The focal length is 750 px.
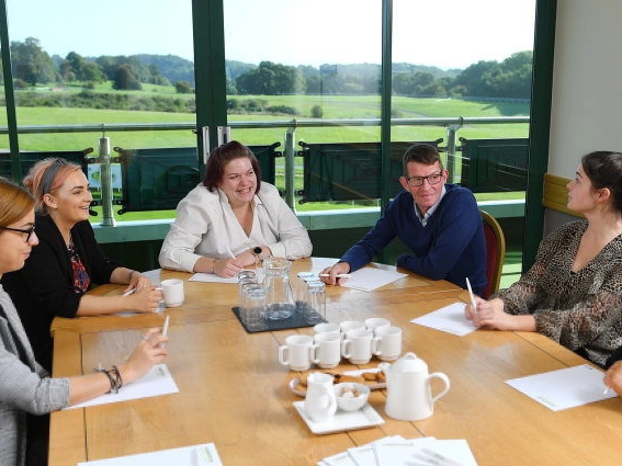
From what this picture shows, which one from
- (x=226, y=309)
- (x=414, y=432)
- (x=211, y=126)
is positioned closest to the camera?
(x=414, y=432)

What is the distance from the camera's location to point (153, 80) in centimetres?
441

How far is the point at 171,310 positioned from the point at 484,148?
3184mm

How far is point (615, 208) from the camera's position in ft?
8.14

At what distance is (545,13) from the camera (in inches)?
197

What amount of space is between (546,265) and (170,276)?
4.88ft

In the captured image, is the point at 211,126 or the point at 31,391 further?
the point at 211,126

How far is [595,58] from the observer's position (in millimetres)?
4698

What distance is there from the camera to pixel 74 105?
14.3 feet

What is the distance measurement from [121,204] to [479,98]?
8.01 feet

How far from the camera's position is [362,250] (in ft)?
10.6

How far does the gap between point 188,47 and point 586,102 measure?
8.21ft

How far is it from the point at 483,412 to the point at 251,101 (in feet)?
10.5

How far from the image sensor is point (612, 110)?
4.56 metres

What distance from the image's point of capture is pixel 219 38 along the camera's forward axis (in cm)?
444

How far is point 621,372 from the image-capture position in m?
1.77

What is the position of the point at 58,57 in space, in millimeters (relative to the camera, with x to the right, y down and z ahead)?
(-1415, -983, 4255)

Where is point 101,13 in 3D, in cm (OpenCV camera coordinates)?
(-117, -123, 426)

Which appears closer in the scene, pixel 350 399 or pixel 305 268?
pixel 350 399

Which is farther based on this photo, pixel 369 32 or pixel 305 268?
pixel 369 32

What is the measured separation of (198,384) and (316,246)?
315cm

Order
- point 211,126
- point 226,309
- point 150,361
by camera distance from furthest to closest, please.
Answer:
point 211,126 > point 226,309 > point 150,361

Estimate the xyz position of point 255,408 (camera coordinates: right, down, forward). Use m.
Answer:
(-0.13, 0.41, 1.75)
